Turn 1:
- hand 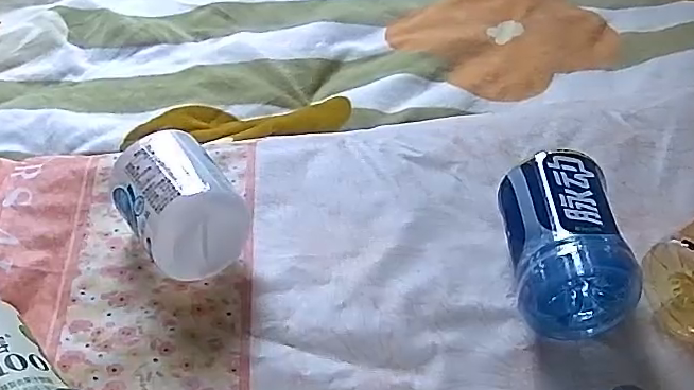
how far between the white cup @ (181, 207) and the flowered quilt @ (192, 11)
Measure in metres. 0.676
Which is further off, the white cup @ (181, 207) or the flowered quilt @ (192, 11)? flowered quilt
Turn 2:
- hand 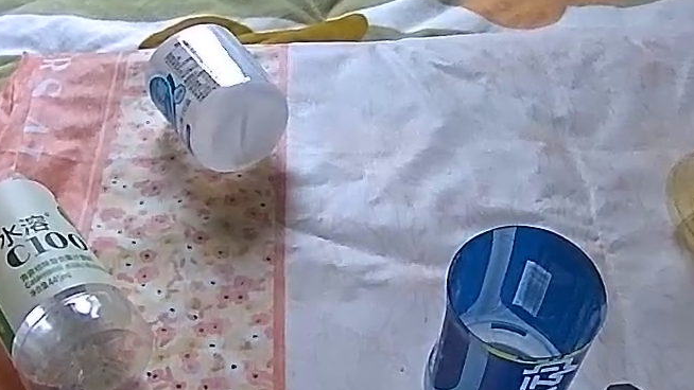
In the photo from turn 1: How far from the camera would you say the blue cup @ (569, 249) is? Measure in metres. 0.380
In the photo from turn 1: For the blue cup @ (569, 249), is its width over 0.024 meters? Yes.
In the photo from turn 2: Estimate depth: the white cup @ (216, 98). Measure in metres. 0.421
